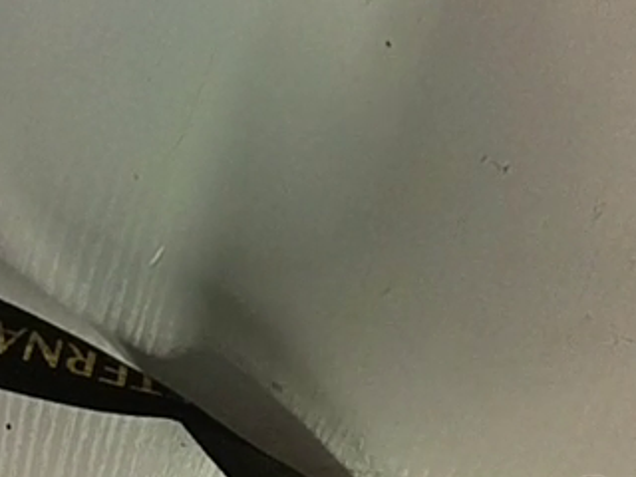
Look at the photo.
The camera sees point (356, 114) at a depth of 7 in.
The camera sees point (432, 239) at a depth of 7 in.
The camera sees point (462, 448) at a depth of 7 in.
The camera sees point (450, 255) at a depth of 7 in.
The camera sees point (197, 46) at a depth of 7 in.
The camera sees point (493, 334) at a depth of 7 in.
